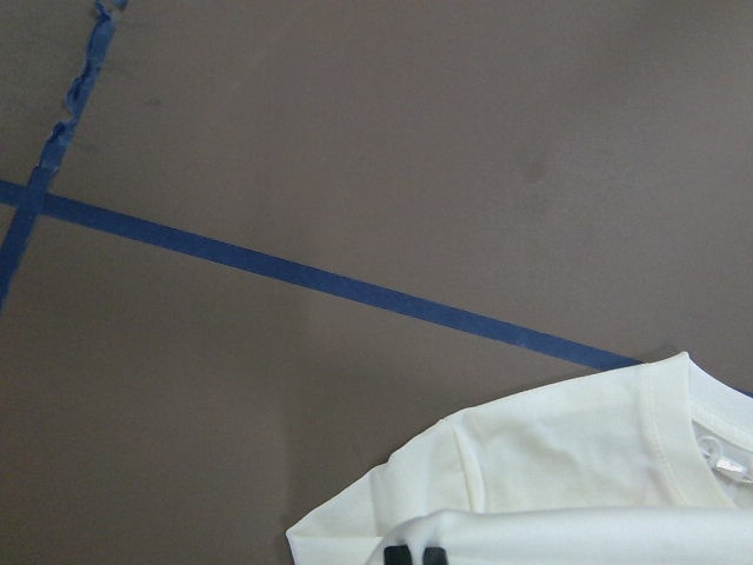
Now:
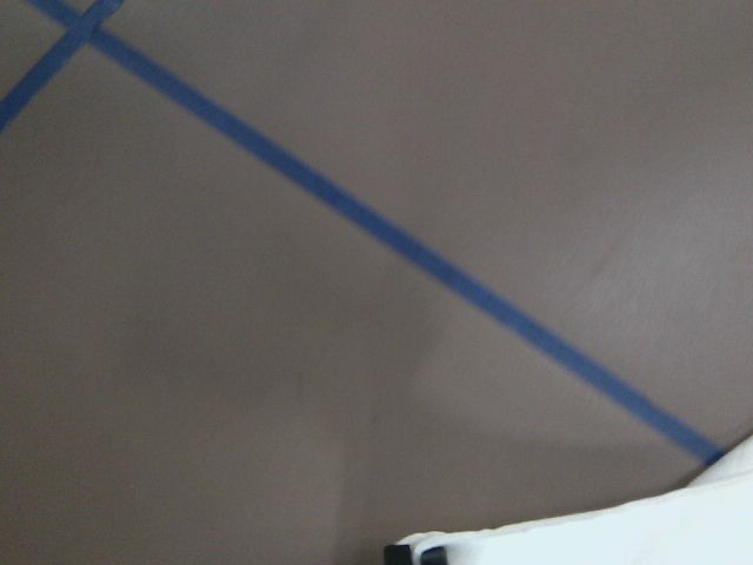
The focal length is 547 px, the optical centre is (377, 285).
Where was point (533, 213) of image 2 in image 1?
[546, 76]
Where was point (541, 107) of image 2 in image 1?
out of view
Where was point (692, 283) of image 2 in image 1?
[688, 107]
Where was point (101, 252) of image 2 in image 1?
[184, 202]
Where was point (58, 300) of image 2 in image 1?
[162, 254]
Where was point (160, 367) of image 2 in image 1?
[273, 289]
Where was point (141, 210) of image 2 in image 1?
[205, 154]
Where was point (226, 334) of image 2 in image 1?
[319, 247]
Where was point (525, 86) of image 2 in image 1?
out of view
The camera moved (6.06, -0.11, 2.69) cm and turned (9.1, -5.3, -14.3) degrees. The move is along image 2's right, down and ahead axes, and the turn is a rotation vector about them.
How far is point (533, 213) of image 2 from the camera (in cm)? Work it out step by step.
Same point in image 1: (546, 76)
Lens distortion: small
Corrected for the turn = (546, 76) rotated by (-9.1, 5.3, 14.3) degrees = (631, 217)
Parallax in x = 631 - 533 = 98 px
Pixels from centre = 631 - 377 = 254 px
Depth = (focal length * move right - pixels from centre * move ahead) / parallax = (547 * 6.06 - 254 * 2.69) / 98 = (3314.82 - 683.26) / 98 = 2631.56 / 98 = 26.9 cm
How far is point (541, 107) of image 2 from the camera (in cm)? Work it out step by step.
Same point in image 1: out of view, so can't triangulate
Depth: about 28.8 cm
